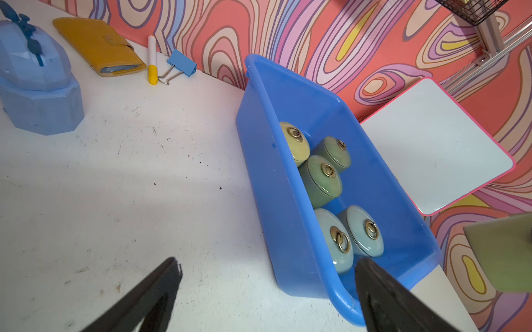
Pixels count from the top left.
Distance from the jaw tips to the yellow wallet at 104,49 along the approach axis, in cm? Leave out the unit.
28.4
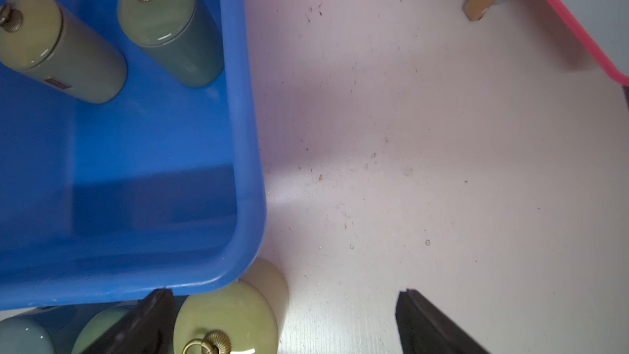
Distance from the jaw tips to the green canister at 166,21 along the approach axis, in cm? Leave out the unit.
18.9
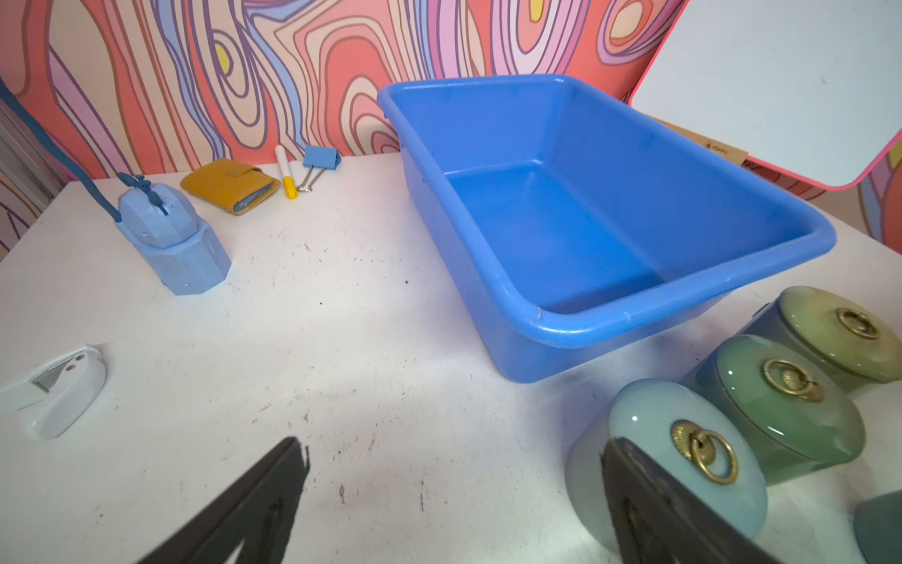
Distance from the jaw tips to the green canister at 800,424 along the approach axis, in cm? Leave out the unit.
6.5
